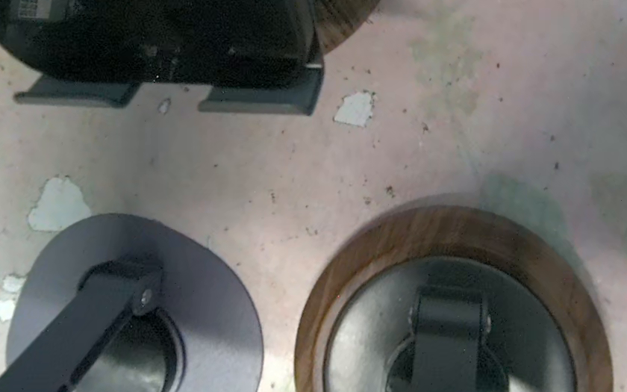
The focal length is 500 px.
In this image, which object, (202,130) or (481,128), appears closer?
(481,128)

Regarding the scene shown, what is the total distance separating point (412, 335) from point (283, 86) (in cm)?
7.5

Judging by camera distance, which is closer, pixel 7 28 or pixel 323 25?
pixel 7 28

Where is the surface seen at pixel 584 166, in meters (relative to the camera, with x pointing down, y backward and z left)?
(-0.007, -0.136, -0.079)

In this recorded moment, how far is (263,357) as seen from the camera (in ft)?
0.566

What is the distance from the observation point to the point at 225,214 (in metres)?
0.169

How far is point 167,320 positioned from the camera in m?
0.177

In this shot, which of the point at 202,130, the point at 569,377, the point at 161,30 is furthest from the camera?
the point at 202,130

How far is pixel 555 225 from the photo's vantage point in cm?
14.1

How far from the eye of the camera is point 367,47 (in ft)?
0.485

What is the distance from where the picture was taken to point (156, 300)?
175 millimetres

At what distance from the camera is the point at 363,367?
15.2cm

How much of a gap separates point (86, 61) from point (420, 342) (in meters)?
0.100

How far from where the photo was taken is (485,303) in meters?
0.135

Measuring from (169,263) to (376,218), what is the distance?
6.8cm

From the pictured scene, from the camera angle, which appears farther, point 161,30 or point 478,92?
point 478,92

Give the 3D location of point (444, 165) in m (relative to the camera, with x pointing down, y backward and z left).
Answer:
(-0.008, -0.147, -0.040)

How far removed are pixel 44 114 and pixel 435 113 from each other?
0.124 metres

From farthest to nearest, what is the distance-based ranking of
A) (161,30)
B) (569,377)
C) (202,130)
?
1. (202,130)
2. (569,377)
3. (161,30)

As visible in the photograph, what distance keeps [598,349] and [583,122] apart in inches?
2.45

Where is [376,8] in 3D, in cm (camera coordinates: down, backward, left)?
(-5.2, -14.5, -1.9)

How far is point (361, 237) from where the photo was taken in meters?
0.156
